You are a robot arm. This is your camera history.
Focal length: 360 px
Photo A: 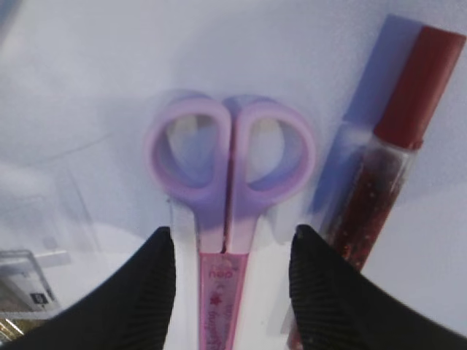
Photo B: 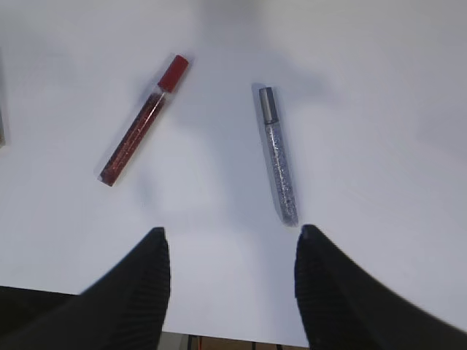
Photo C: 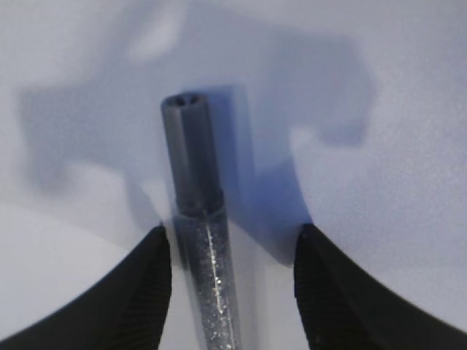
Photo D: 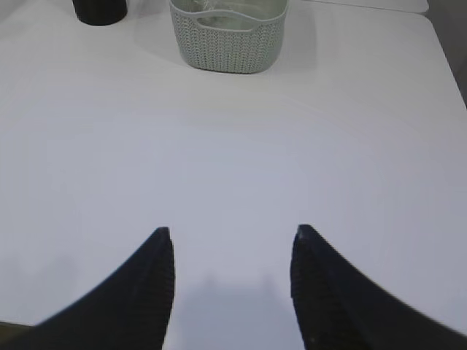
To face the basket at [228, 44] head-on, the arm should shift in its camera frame up.
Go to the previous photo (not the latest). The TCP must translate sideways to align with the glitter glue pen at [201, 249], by 0.009 m left.
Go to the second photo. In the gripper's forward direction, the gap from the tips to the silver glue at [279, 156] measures 0.195 m.
